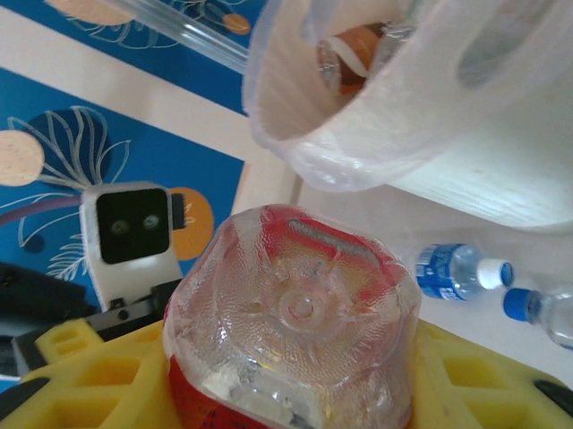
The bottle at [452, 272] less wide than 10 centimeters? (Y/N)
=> Y
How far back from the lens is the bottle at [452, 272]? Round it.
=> About 37 centimeters.
